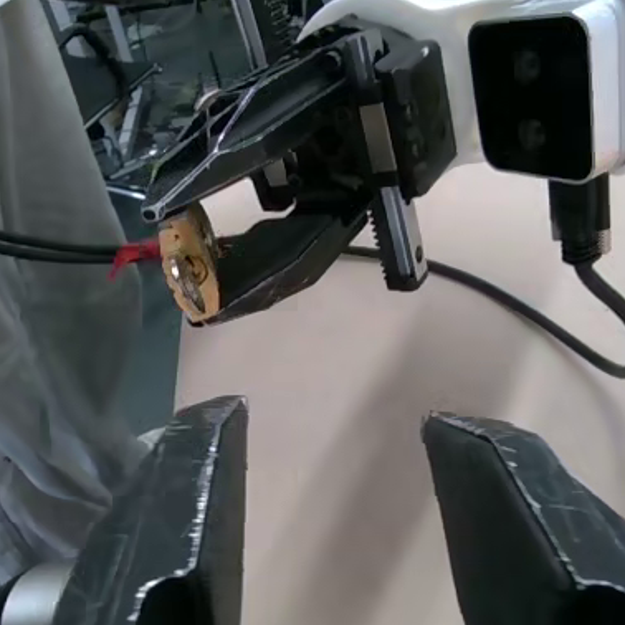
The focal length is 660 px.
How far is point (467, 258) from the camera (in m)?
0.361
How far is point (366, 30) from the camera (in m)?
0.175
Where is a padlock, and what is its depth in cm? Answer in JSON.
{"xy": [189, 278], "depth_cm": 15.0}
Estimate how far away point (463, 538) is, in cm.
8.5
